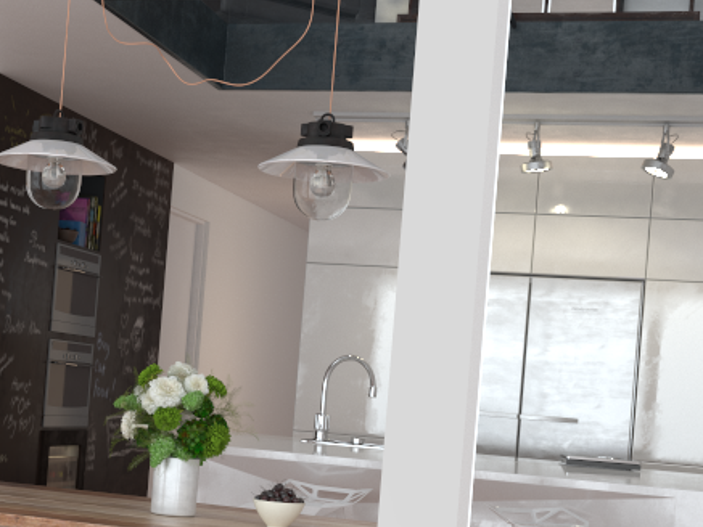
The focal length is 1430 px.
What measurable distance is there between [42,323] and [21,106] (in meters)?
1.12

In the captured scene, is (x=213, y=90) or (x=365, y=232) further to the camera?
(x=365, y=232)

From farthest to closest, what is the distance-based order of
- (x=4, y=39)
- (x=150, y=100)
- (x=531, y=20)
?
(x=150, y=100) → (x=531, y=20) → (x=4, y=39)

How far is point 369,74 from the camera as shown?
6566mm

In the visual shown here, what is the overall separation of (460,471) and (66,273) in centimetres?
615

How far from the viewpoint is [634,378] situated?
7.39 metres

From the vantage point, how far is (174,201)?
29.9ft

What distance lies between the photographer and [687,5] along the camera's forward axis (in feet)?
19.9

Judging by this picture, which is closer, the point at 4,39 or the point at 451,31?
the point at 451,31

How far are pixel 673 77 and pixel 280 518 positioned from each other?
3213 mm

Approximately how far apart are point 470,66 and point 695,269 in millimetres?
5974

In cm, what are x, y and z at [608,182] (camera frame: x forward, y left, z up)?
(751, -129, 40)

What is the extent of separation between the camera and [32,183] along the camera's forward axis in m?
4.19

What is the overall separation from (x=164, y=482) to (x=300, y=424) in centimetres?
373

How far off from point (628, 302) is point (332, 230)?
1.59m

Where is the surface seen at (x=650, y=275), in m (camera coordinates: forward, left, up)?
(7.41, -1.49, -0.07)

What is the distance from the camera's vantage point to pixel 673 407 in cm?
732

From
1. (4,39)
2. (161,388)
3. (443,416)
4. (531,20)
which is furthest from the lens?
(531,20)

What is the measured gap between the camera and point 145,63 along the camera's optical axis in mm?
6301

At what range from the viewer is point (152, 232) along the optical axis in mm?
8718

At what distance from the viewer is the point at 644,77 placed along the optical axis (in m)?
6.30

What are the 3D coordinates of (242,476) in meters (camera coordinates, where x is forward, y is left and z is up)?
(5.82, 0.45, -0.88)

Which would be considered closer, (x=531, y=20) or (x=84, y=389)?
(x=531, y=20)
